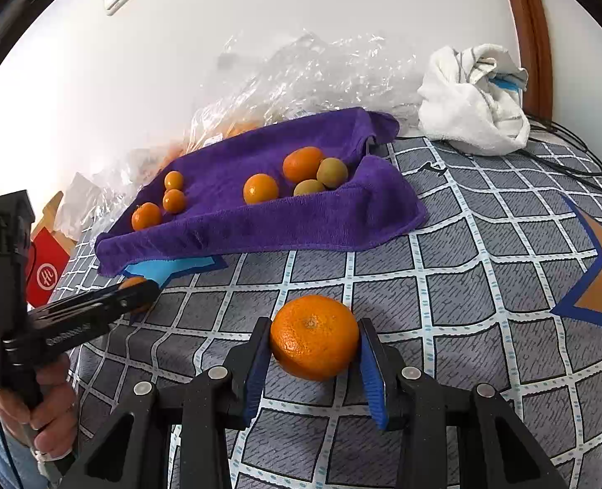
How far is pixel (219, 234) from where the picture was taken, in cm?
19.6 cm
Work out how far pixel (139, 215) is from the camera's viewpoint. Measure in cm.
26.6 cm
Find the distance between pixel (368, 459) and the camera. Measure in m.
0.073 m
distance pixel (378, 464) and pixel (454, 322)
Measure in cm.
7.5 cm
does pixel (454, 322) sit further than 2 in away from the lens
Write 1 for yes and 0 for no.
1
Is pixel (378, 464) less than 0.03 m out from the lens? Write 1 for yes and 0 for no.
0
